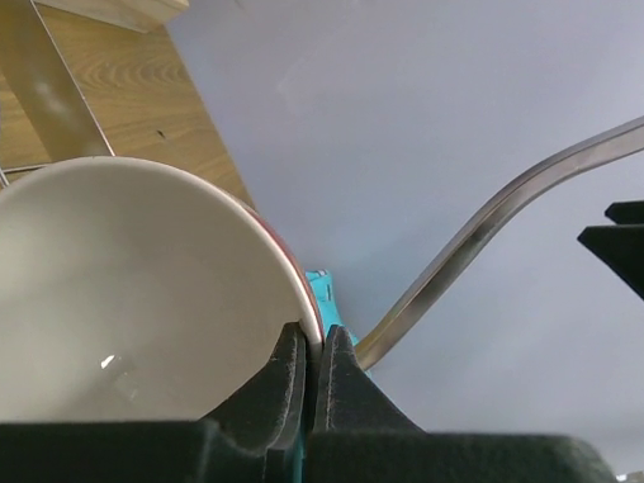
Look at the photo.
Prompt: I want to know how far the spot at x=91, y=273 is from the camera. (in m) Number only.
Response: 0.158

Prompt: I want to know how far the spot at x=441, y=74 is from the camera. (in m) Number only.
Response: 0.554

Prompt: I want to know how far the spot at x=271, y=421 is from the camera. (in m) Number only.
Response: 0.076

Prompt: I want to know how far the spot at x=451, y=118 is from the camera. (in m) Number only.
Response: 0.566

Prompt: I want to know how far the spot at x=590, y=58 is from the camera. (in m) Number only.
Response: 0.529

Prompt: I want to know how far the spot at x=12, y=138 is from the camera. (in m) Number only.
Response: 0.282

